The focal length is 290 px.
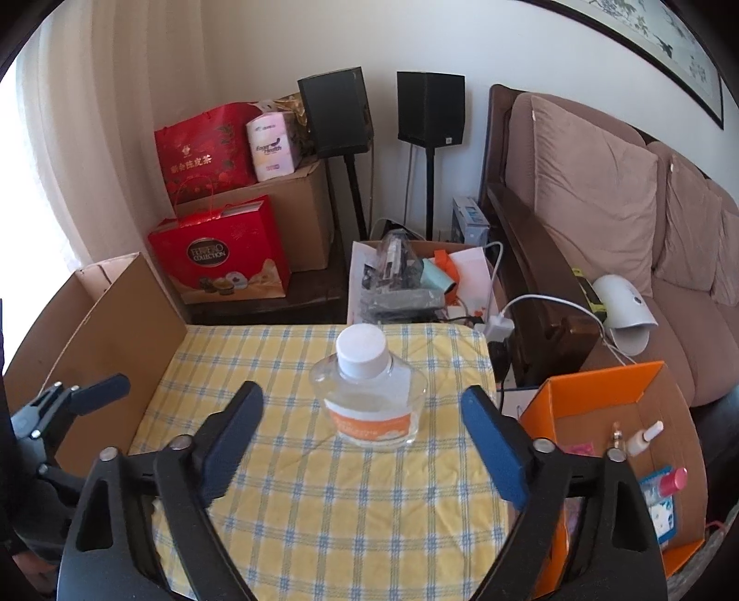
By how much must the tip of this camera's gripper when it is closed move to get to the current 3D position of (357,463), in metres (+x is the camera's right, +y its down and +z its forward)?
(-0.005, 0.103, 0.099)

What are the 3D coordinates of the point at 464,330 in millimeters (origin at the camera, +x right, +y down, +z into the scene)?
(125, 28, 328)

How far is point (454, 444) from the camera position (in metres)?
0.229

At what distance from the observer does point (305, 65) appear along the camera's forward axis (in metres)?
0.634

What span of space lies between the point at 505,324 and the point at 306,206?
500 mm

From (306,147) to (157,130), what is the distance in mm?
421

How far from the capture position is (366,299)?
59.0 cm

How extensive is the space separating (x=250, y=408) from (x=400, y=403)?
0.101 meters

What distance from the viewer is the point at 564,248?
59.1 cm

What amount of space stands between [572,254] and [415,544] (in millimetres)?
736

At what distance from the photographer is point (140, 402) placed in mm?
261

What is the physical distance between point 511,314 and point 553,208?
344 millimetres

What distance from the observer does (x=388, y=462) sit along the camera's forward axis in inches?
8.88

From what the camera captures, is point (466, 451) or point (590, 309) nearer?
point (466, 451)

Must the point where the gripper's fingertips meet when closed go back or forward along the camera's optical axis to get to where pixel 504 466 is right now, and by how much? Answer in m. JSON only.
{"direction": "back", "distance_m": 0.062}

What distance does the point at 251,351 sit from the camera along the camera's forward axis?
33.5 cm

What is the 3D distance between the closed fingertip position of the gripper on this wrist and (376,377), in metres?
0.033

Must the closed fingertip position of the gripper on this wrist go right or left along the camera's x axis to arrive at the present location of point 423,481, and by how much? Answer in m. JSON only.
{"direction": "right", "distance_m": 0.052}

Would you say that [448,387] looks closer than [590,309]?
Yes

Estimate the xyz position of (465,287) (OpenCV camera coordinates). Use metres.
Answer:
(0.251, -0.047, 0.656)

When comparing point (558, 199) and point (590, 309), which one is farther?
point (558, 199)

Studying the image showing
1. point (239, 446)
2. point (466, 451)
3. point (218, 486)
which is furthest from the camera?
point (466, 451)

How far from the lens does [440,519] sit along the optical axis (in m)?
0.180

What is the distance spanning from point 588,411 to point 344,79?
2.526ft

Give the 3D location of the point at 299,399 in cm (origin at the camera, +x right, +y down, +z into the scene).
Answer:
(-6.5, 9.6, 28.2)

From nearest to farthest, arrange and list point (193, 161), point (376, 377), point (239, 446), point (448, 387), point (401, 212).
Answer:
point (239, 446) → point (376, 377) → point (448, 387) → point (193, 161) → point (401, 212)

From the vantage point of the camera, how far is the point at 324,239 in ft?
2.352
